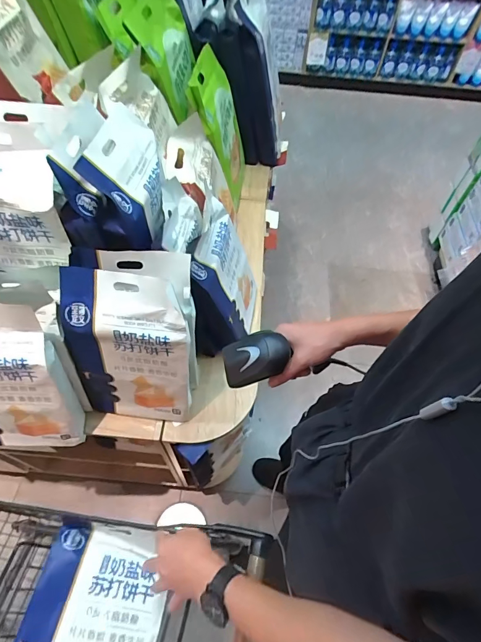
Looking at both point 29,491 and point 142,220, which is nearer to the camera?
point 142,220

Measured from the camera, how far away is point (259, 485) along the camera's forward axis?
1.381 metres

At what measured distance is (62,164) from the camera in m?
0.551

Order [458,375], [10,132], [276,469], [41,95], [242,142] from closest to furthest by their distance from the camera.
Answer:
[458,375], [10,132], [41,95], [242,142], [276,469]

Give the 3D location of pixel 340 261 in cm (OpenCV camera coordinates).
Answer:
(57.6, -33.8, 207.8)

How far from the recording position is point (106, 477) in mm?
1282

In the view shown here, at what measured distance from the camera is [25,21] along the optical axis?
71.7 cm

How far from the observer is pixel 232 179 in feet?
3.757

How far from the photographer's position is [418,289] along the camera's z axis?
6.512 feet

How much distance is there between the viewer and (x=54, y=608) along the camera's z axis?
58.9 centimetres

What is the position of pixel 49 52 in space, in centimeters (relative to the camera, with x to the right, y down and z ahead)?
(-40.5, -57.0, 77.0)

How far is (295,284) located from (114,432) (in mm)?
1358

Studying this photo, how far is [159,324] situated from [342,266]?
165.6 centimetres

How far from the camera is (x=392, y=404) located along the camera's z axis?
320 mm

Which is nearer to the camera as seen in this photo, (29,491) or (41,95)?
(41,95)

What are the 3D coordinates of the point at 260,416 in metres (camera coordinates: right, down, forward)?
(0.083, 0.393, 1.491)

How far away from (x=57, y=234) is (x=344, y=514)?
0.574m

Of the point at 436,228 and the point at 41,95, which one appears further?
the point at 436,228

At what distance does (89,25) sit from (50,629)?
3.824ft

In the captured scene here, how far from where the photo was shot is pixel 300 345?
519 mm

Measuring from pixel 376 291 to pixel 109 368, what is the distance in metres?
1.641

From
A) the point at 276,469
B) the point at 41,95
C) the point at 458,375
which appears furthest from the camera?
the point at 276,469

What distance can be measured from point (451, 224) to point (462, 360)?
2.010 metres
